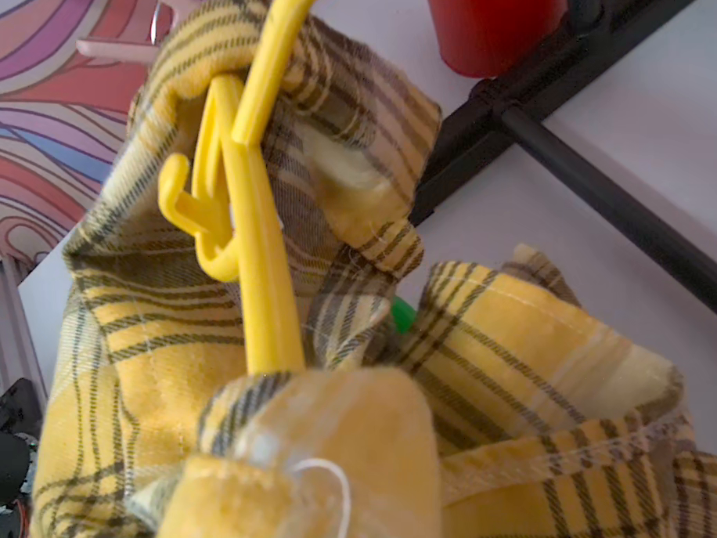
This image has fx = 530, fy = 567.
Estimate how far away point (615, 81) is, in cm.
38.9
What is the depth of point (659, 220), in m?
0.305
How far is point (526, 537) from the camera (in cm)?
16.1
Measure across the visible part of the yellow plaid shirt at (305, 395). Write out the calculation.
Actual span ≈ 18.3 cm
Edge pixels: (52, 395), (682, 395)
Span in pixels = 682 - 52 = 630 px
